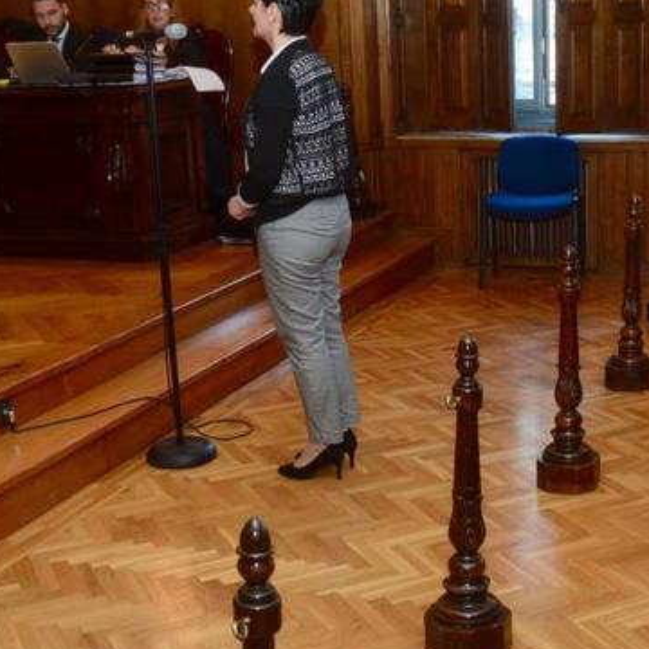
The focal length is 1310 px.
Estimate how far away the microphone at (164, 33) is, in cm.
429.3
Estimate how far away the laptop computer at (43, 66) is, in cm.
645.7
